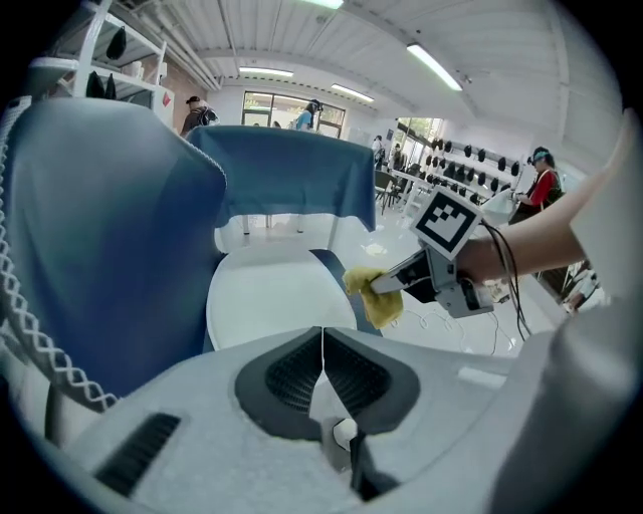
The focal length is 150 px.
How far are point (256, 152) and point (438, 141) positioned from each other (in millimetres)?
4312

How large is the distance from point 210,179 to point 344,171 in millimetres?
428

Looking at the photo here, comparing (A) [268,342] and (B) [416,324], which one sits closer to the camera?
(A) [268,342]

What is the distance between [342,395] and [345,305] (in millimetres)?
259

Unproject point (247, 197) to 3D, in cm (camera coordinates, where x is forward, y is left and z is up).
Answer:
(46.9, 25.5, 19.6)

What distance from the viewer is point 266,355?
0.066 meters

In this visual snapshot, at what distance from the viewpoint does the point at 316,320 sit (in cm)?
29.7

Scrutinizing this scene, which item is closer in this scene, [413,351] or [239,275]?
[413,351]

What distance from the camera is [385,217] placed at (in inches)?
92.77

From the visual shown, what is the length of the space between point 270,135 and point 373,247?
136.4 centimetres

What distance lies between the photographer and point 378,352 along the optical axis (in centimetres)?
6.8

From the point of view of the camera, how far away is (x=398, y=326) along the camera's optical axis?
0.818 meters

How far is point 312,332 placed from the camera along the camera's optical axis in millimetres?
96

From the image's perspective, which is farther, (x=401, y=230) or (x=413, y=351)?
(x=401, y=230)

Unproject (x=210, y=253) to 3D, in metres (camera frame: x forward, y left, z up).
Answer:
(0.336, 0.285, 0.003)

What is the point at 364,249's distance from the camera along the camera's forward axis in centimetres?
145.0

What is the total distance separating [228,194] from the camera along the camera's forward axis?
435mm
